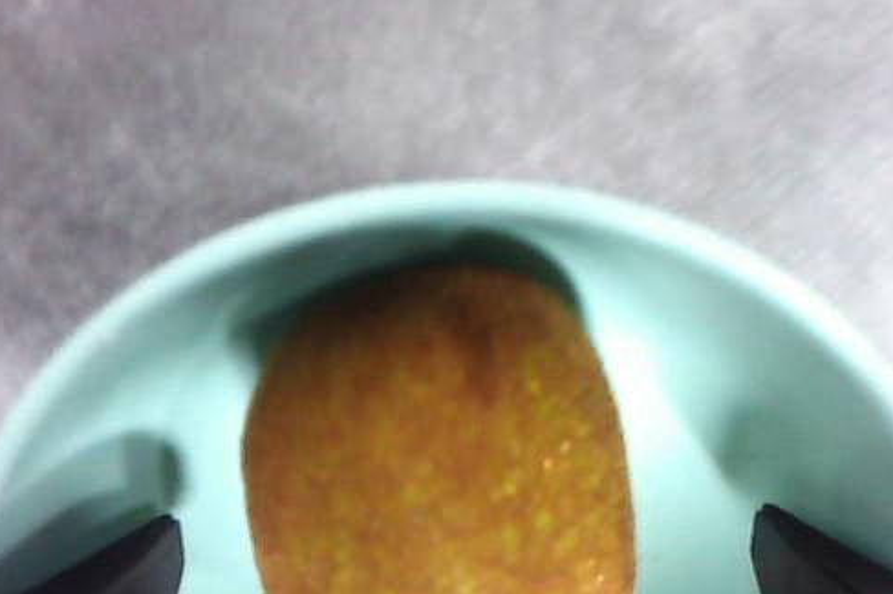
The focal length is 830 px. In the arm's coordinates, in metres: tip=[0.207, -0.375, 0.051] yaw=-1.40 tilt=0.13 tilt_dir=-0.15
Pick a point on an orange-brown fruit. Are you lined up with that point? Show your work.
Orange-brown fruit: pixel (438, 498)
Spot straight below the gripper: (478, 532)
Offset right in the picture ≈ -0.006 m
Offset up in the picture ≈ 0.014 m
Picture right, in the arm's axes = (cos(yaw), sin(yaw)) = (cos(-1.40), sin(-1.40)) = (0.170, -0.985)
Picture up, in the arm's axes = (-sin(yaw), cos(yaw)) = (0.985, 0.170)
Move = offset right × picture right + offset up × picture up = -0.006 × (0.170, -0.985) + 0.014 × (0.985, 0.170) = (0.013, 0.008) m
New position = tip + move = (0.207, -0.375) + (0.013, 0.008) = (0.220, -0.367) m
Length of the move = √(0.013² + 0.008²) = 0.015 m
Lined up (within 0.02 m)? 0.015 < 0.02, so yes
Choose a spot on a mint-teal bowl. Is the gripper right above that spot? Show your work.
Mint-teal bowl: pixel (787, 313)
Spot straight below the gripper: (478, 532)
Offset right in the picture ≈ 0.045 m
Offset up in the picture ≈ 0.032 m
Picture right, in the arm's axes = (cos(yaw), sin(yaw)) = (cos(-1.40), sin(-1.40)) = (0.170, -0.985)
Picture up, in the arm's axes = (-sin(yaw), cos(yaw)) = (0.985, 0.170)
Move = offset right × picture right + offset up × picture up = 0.045 × (0.170, -0.985) + 0.032 × (0.985, 0.170) = (0.039, -0.039) m
New position = tip + move = (0.207, -0.375) + (0.039, -0.039) = (0.246, -0.414) m
Length of the move = √(0.039² + (-0.039)²) = 0.055 m
Lined up (within 0.02 m)? 0.055 ≥ 0.02, so no
